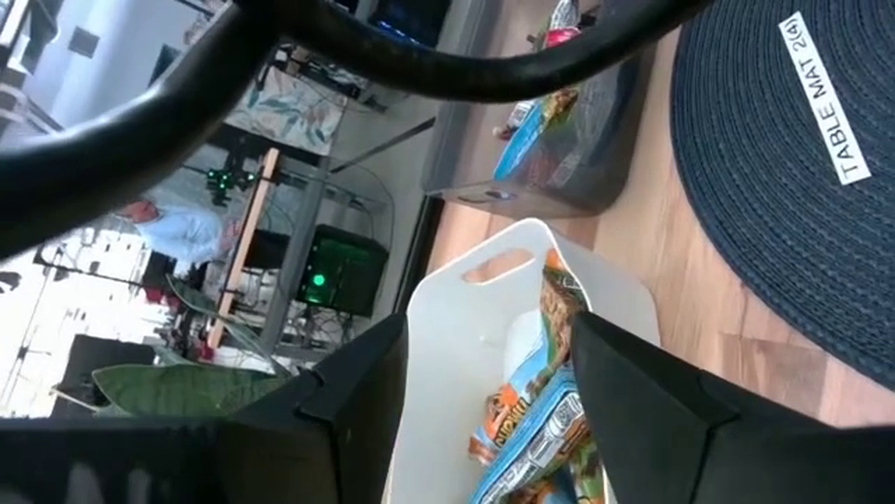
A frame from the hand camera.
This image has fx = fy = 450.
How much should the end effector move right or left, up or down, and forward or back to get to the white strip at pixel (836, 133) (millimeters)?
155 mm to the right; 40 mm up; 102 mm forward
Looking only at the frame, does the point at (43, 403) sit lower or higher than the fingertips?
lower
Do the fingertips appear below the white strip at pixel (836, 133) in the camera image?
yes
